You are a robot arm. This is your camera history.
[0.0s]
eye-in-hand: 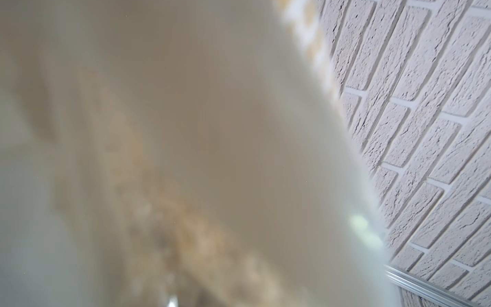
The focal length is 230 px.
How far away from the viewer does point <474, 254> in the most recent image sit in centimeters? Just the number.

62.1

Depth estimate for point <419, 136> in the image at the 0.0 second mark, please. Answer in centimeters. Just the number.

55.7

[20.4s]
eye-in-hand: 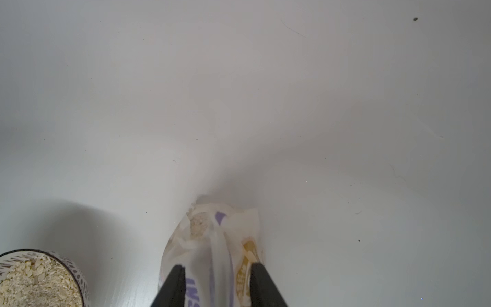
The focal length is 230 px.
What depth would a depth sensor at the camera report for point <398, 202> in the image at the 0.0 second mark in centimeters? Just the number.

63.3

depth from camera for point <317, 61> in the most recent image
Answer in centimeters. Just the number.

33.0

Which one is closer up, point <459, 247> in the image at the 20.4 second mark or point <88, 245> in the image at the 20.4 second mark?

point <88, 245> in the image at the 20.4 second mark

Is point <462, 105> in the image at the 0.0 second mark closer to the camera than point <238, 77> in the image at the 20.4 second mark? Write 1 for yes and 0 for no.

0

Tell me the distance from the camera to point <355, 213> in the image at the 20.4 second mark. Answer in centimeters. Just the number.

29.9

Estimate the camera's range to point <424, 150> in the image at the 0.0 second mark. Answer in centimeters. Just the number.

56.4

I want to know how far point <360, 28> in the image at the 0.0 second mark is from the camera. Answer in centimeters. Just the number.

51.2

